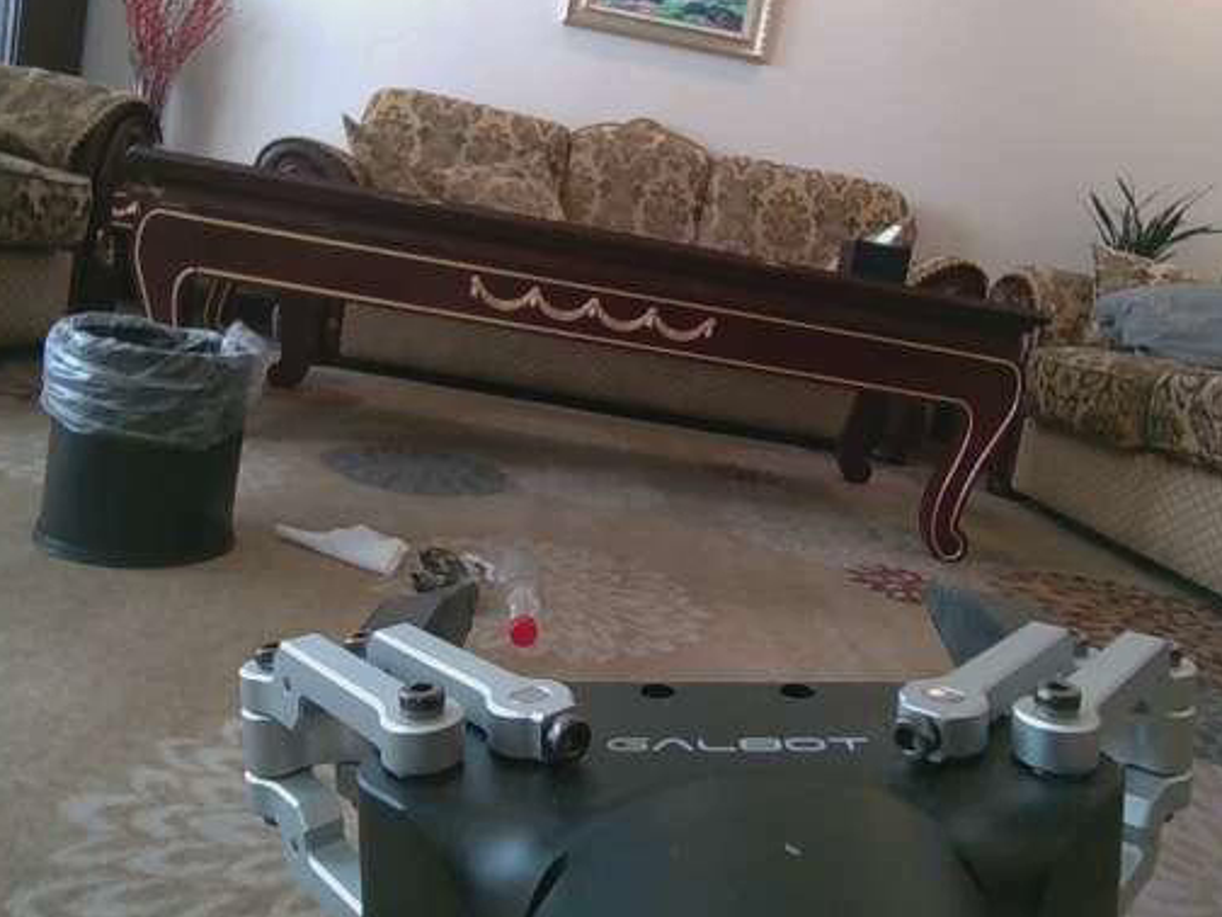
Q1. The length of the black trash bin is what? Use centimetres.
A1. roughly 31.1 centimetres

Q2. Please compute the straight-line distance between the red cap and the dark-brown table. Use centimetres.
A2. roughly 82.9 centimetres

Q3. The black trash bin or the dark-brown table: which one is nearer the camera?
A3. the black trash bin

